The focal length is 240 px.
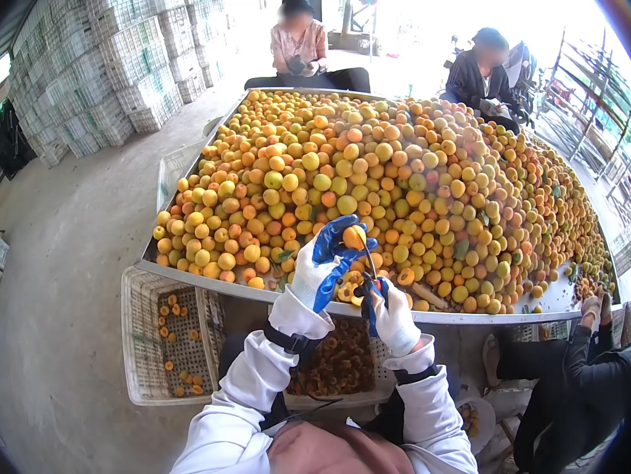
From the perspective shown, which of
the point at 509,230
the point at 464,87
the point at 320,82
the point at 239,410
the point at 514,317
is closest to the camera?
the point at 239,410

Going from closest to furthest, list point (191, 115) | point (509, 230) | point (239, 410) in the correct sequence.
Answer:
point (239, 410) → point (509, 230) → point (191, 115)

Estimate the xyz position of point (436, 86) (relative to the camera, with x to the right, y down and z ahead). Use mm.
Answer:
(1098, -1328, 1652)

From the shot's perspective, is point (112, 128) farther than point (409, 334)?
Yes

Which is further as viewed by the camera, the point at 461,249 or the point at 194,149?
the point at 194,149

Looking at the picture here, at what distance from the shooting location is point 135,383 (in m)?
0.524

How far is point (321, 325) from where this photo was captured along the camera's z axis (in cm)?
34.5

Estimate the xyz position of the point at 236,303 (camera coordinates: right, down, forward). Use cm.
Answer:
(-30.8, 26.2, 88.5)

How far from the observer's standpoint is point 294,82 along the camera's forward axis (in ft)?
4.074

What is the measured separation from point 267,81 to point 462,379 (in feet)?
6.053

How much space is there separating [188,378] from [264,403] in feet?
2.155

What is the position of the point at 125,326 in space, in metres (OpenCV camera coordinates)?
(-0.667, 0.319, 0.615)

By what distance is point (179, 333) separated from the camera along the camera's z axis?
2.759 ft

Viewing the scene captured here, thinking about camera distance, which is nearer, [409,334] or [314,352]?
[409,334]

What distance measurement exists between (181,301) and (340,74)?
1.508 meters

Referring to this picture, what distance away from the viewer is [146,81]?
1281 mm

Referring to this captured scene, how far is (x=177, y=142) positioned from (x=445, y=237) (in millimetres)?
1823

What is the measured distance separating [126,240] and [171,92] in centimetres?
144.0

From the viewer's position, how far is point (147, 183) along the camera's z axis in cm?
130.8

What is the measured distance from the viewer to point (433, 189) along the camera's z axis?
0.583m

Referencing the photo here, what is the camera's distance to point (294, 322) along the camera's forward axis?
0.336 metres

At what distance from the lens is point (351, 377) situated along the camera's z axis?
2.326 ft

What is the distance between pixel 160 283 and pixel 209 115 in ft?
4.734
